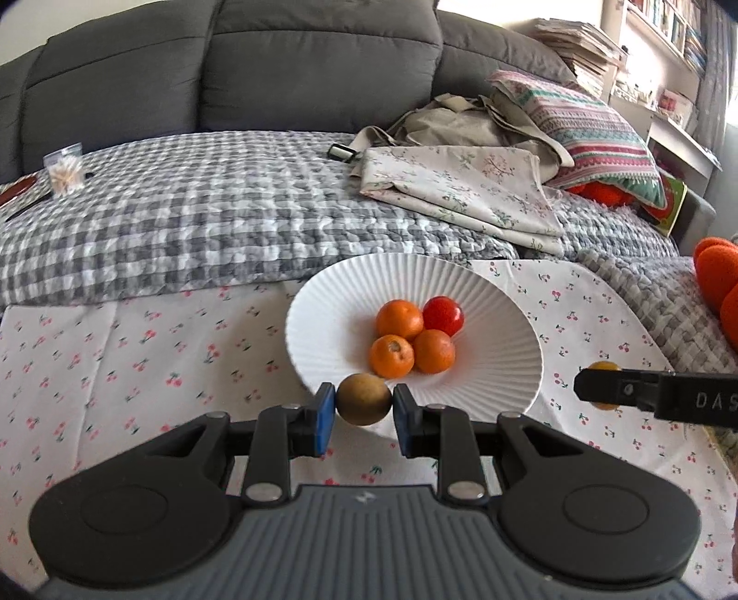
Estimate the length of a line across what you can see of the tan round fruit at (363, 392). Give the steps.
Actual span ≈ 2.3 cm
Edge pixels: (362, 426), (365, 373)
Span in the image = √((365 - 362)² + (426 - 373)²) = 53 px
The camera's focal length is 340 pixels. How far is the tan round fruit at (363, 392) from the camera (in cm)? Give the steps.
Depth = focal length × actual span / span in the image = 340 × 2.3 / 53 = 14.8 cm
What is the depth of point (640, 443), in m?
0.235
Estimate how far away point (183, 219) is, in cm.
34.1
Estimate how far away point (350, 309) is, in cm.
31.7
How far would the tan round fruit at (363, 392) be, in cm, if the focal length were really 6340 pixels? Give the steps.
Depth = focal length × actual span / span in the image = 6340 × 2.3 / 53 = 275.1 cm
